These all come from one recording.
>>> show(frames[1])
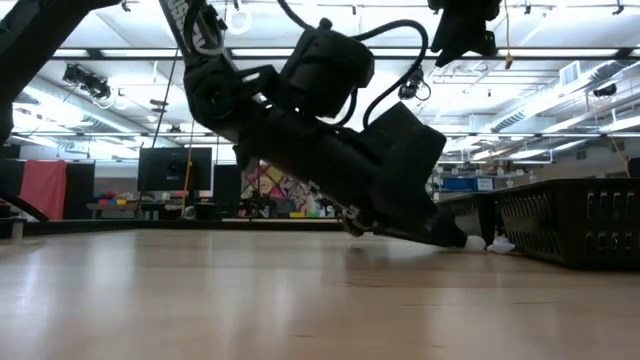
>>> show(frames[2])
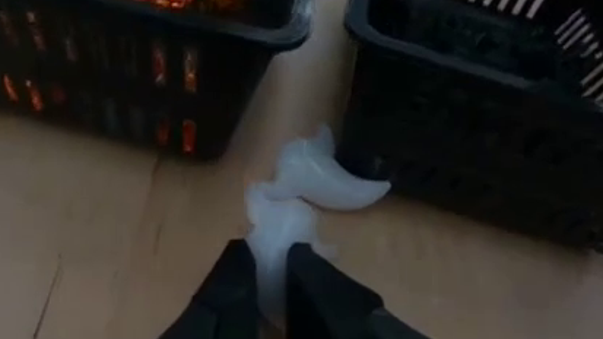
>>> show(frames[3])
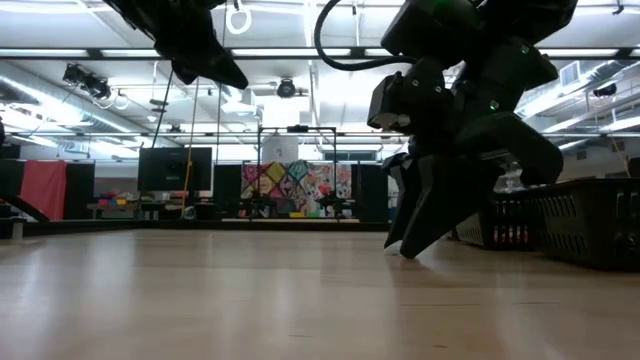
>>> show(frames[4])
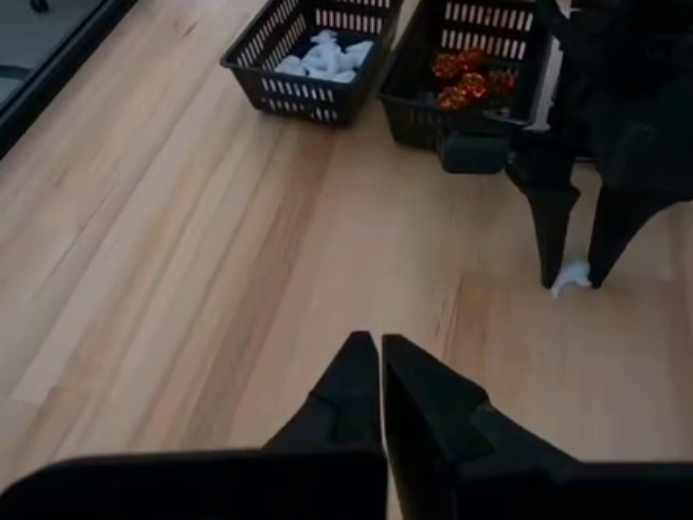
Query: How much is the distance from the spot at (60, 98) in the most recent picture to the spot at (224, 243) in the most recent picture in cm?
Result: 25.1 centimeters
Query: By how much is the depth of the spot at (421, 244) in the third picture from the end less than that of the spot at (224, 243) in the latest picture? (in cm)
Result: 23.0 centimeters
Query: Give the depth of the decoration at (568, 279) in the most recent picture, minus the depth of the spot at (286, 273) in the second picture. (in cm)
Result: 22.6 centimeters
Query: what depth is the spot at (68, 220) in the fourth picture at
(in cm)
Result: 38.5 centimeters
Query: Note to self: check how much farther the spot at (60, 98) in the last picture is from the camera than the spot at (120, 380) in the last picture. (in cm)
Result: 16.6 centimeters
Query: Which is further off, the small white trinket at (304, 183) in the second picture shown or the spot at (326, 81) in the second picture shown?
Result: the spot at (326, 81) in the second picture shown
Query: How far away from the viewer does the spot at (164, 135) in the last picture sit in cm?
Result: 43.3 centimeters
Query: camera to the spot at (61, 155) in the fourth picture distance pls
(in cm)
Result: 42.8 centimeters
